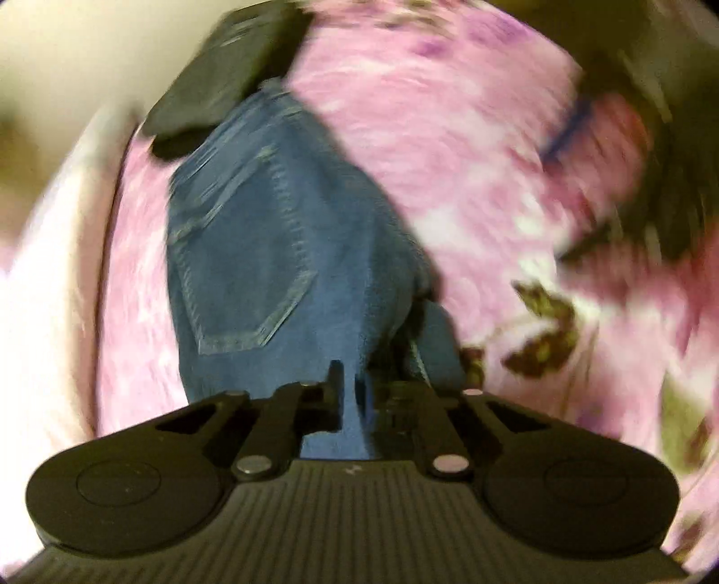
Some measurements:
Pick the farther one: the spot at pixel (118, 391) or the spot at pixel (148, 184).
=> That would be the spot at pixel (148, 184).
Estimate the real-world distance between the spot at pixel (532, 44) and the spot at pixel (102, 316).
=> Roughly 30.8in.
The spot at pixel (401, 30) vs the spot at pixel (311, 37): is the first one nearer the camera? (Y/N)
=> Y
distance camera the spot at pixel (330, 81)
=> Its depth is about 15.9in.
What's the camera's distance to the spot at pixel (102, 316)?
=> Estimated at 18.4in.
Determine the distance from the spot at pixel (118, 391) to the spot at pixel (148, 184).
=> They're about 16.1in apart.
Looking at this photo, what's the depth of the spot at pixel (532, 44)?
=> The camera is 11.4in from the spot at pixel (532, 44).
